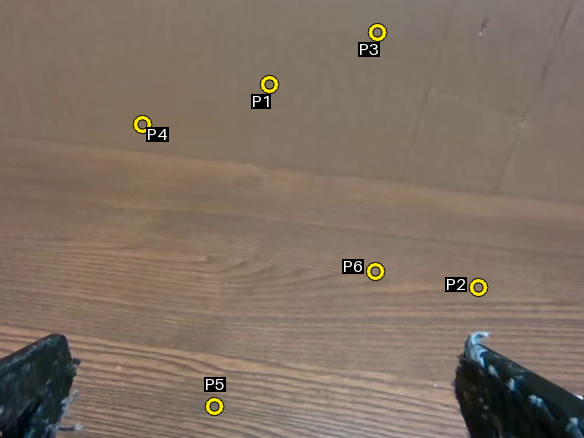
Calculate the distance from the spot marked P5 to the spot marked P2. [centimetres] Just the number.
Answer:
29.1
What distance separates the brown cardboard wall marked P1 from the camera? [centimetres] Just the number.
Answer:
56.7
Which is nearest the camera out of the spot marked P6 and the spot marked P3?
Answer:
spot marked P6
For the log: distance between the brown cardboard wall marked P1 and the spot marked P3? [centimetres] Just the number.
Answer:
16.1
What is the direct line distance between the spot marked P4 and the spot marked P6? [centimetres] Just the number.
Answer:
41.9
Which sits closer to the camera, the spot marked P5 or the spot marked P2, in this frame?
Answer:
spot marked P5
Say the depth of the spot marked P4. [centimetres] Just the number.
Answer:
60.1
